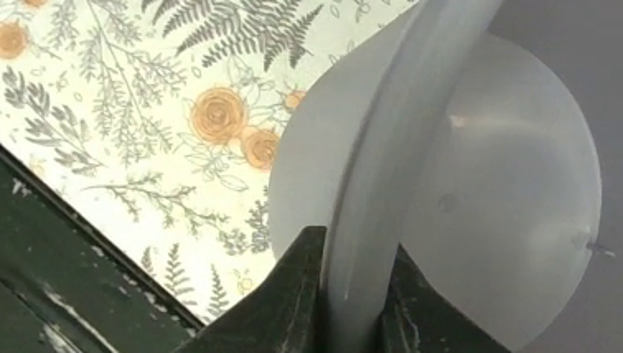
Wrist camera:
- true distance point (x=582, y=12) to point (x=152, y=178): 0.37 m
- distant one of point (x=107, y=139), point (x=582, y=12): Point (x=107, y=139)
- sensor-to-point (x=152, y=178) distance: 0.50 m
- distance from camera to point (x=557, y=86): 0.19 m
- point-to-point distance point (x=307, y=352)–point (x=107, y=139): 0.45 m
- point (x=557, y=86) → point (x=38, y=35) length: 0.44 m
